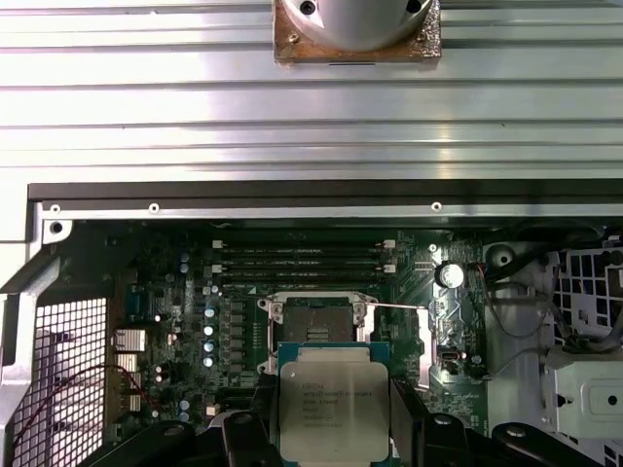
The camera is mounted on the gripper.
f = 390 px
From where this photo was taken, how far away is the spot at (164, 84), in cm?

36.7

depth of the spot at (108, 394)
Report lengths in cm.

29.6

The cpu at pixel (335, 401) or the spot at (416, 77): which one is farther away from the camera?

spot at (416, 77)

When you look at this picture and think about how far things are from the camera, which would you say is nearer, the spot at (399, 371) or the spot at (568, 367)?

spot at (568, 367)

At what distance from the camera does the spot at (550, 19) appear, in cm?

36.5

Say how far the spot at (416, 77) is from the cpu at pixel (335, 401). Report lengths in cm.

31.9

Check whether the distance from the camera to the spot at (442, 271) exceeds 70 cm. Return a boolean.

False

